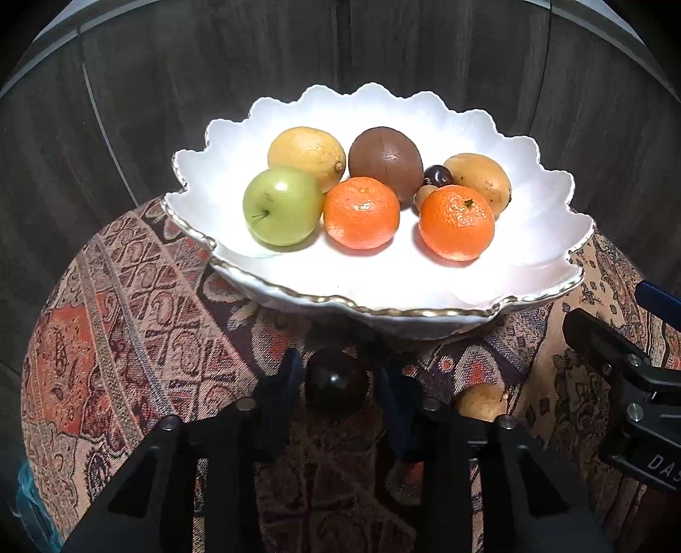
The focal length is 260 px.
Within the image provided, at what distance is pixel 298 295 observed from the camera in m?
0.076

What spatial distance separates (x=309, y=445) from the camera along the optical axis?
10.1cm

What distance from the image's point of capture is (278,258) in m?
0.146

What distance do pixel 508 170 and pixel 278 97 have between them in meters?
0.389

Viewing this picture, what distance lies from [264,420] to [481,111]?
0.997 feet

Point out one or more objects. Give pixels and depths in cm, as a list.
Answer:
- white scalloped bowl (383, 311): 6.9 cm
- lemon (307, 155): 15.4 cm
- green apple (283, 206): 13.3 cm
- small tan fruit (481, 402): 9.1 cm
- yellow mango (479, 181): 15.8 cm
- brown fruit (385, 164): 15.4 cm

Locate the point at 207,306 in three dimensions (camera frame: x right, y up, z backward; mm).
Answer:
(-79, -11, -144)

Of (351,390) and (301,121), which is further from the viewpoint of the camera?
(301,121)

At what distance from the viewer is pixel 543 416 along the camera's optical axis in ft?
0.320

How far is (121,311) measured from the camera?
14.1 centimetres

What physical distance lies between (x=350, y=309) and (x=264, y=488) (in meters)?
0.091

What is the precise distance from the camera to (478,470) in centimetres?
8.8

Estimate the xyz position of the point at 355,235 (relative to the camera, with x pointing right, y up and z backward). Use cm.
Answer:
(1.0, 2.9, -13.9)

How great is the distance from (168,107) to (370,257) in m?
0.352

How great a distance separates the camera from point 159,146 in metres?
0.266

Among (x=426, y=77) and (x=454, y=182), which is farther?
(x=426, y=77)

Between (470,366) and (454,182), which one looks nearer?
(470,366)

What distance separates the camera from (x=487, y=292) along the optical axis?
0.125 meters
